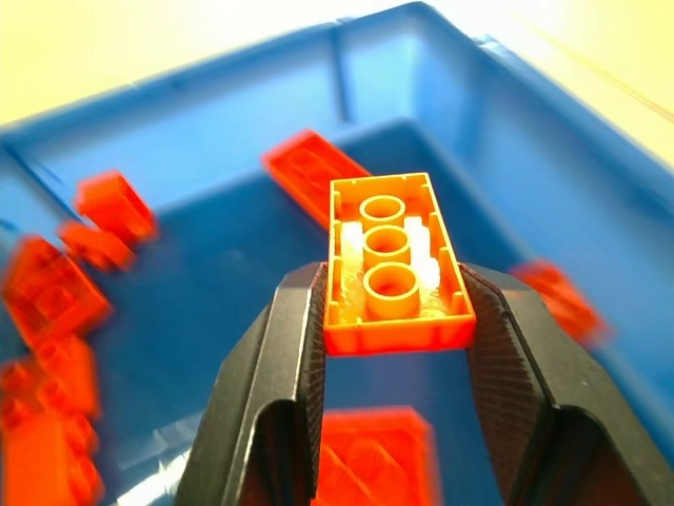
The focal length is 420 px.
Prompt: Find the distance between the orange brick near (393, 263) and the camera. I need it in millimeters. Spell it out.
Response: ninety-three millimetres

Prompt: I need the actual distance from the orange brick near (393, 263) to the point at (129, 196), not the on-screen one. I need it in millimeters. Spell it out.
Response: one hundred forty-nine millimetres

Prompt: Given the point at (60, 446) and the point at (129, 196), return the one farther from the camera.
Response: the point at (129, 196)

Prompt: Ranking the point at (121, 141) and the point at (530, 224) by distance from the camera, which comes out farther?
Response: the point at (121, 141)

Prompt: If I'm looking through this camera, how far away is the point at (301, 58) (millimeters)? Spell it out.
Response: one hundred ninety-four millimetres

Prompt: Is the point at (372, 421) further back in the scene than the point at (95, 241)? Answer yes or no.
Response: no

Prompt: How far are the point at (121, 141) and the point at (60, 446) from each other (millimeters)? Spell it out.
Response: one hundred twenty-six millimetres

